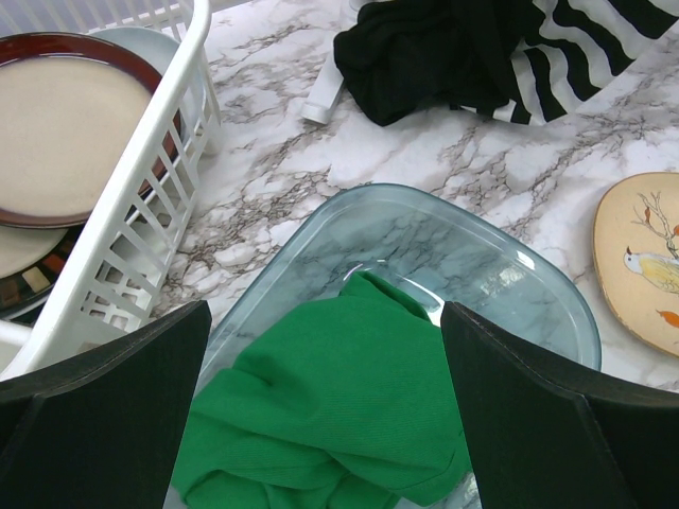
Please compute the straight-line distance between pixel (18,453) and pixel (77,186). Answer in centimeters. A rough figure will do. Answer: It comes to 35 cm.
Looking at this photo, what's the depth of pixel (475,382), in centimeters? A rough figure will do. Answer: It's 11 cm away.
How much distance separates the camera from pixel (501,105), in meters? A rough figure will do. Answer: Around 0.45 m.
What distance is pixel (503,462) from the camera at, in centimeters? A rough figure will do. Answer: I'd estimate 10 cm.
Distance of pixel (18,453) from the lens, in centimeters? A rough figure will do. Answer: Around 6 cm.
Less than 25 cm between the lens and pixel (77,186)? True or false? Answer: false
